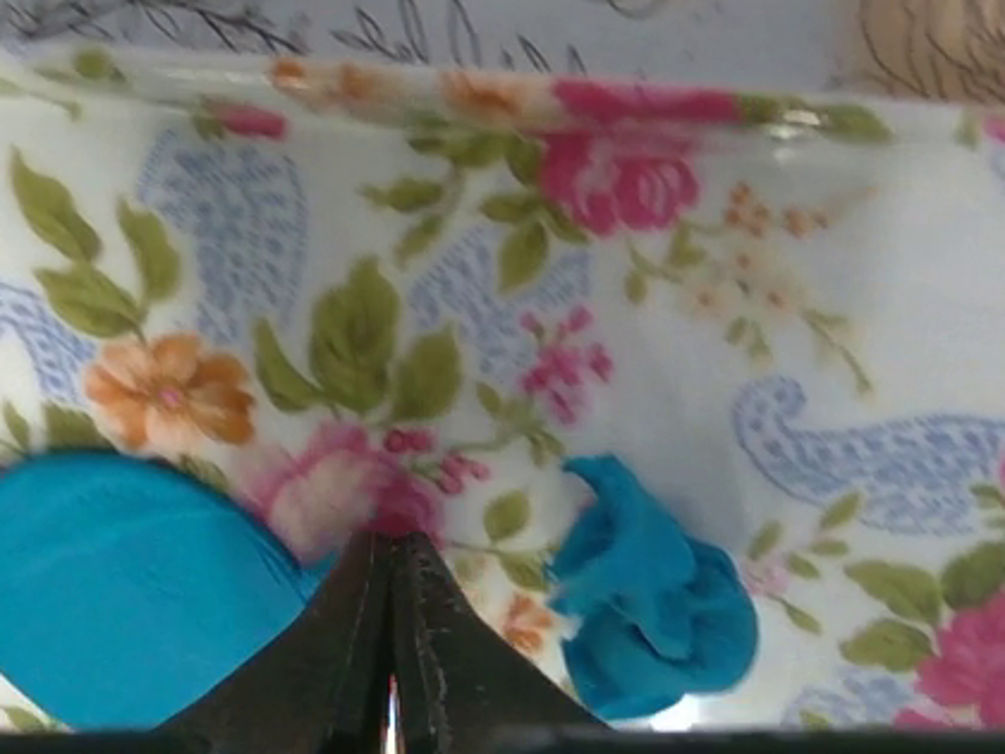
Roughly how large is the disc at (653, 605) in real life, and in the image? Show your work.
Real size ≈ 3.4 cm
Edge pixels: (623, 462), (674, 704)
Apparent size = √((674 − 623)² + (704 − 462)²) = 247 px
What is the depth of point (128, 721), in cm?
17.9
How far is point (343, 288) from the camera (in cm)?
13.4
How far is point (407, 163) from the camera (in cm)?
12.4
